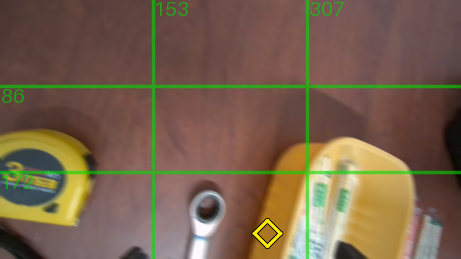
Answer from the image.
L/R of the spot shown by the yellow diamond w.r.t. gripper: right
